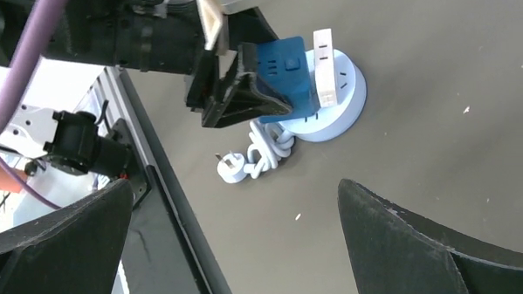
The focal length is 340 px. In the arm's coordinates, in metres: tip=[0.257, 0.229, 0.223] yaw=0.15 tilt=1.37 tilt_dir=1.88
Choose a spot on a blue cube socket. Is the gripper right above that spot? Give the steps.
Blue cube socket: pixel (281, 58)
Spot straight below the gripper: (383, 245)
Offset right in the image ≈ -0.034 m
Offset up in the image ≈ 0.156 m
Image right, in the arm's axes = (cos(yaw), sin(yaw)) = (cos(0.15), sin(0.15)) = (0.989, 0.149)
Image up, in the arm's axes = (-sin(yaw), cos(yaw)) = (-0.149, 0.989)
Move = offset right * image right + offset up * image up = -0.034 * (0.989, 0.149) + 0.156 * (-0.149, 0.989) = (-0.057, 0.149) m
Target = tip + move = (0.257, 0.229) + (-0.057, 0.149) = (0.200, 0.378) m
Distance to move = sqrt((-0.057)^2 + 0.149^2) = 0.160 m
Lined up (within 0.02 m)? 0.160 >= 0.02, so no
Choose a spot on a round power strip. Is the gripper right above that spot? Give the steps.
Round power strip: pixel (333, 119)
Spot straight below the gripper: (383, 245)
Offset right in the image ≈ -0.019 m
Offset up in the image ≈ 0.117 m
Image right, in the arm's axes = (cos(yaw), sin(yaw)) = (cos(0.15), sin(0.15)) = (0.989, 0.149)
Image up, in the arm's axes = (-sin(yaw), cos(yaw)) = (-0.149, 0.989)
Move = offset right * image right + offset up * image up = -0.019 * (0.989, 0.149) + 0.117 * (-0.149, 0.989) = (-0.036, 0.113) m
Target = tip + move = (0.257, 0.229) + (-0.036, 0.113) = (0.221, 0.342) m
Distance to move = sqrt((-0.036)^2 + 0.113^2) = 0.119 m
Lined up (within 0.02 m)? 0.119 >= 0.02, so no
